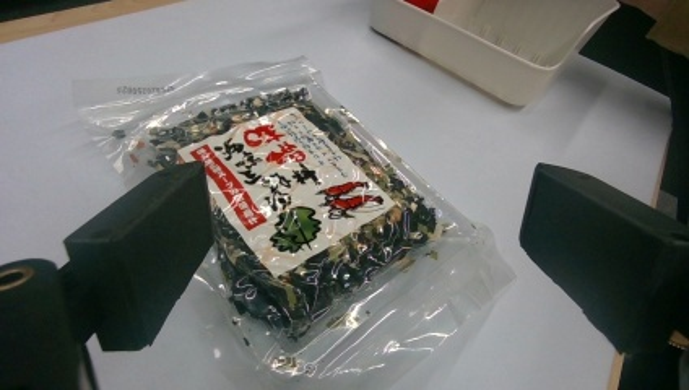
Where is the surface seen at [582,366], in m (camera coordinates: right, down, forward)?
(0.140, 0.101, 0.206)

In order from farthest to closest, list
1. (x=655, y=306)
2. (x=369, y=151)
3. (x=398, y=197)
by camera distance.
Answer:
(x=369, y=151) → (x=398, y=197) → (x=655, y=306)

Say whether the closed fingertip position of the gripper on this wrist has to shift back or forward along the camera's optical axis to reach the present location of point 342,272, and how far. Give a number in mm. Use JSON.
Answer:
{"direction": "forward", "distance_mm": 94}

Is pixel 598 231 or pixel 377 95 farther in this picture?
pixel 377 95

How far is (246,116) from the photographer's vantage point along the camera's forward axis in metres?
0.272

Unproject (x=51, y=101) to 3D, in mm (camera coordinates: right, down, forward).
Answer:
(-222, -71, 265)

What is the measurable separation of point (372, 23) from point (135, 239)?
1.381ft

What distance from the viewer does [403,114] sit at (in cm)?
33.2

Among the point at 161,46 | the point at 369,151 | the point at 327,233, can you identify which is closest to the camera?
the point at 327,233

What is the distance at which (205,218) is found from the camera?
8.8 cm

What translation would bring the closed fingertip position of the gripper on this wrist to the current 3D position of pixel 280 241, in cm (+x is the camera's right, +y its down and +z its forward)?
(-4.2, 3.1, 9.6)

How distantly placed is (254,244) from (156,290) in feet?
0.433

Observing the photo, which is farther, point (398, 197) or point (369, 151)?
point (369, 151)

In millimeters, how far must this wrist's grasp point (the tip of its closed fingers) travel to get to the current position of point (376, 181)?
148

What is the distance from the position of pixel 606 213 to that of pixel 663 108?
1.711ft

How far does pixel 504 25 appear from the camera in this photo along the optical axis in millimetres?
448

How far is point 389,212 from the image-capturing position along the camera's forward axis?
0.237 meters

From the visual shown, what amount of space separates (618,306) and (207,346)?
17.0 cm

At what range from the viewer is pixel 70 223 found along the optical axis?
206 mm

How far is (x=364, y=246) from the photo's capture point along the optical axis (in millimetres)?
215

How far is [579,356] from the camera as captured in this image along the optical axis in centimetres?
21.0

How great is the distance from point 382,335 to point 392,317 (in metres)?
0.011

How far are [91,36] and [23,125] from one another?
12.7cm

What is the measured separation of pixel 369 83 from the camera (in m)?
0.356

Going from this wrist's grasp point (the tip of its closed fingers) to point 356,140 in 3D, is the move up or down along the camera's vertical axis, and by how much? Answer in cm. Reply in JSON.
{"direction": "up", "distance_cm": 3.9}

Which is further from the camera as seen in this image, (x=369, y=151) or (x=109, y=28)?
(x=109, y=28)

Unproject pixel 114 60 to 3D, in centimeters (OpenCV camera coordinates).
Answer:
(-20.3, -11.8, 30.8)
